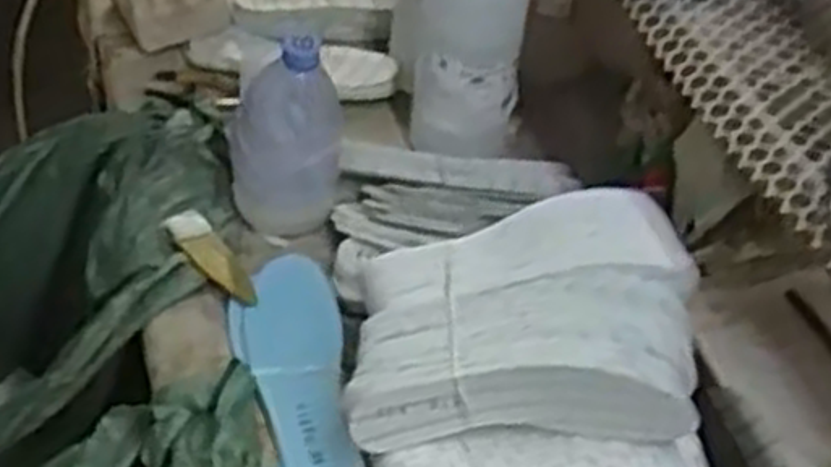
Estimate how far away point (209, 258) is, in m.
1.03
